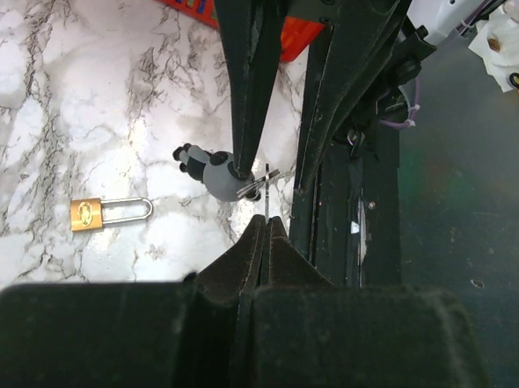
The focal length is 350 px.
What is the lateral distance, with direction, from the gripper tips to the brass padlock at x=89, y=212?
left by 18 centimetres

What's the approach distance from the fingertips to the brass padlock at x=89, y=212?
10 centimetres

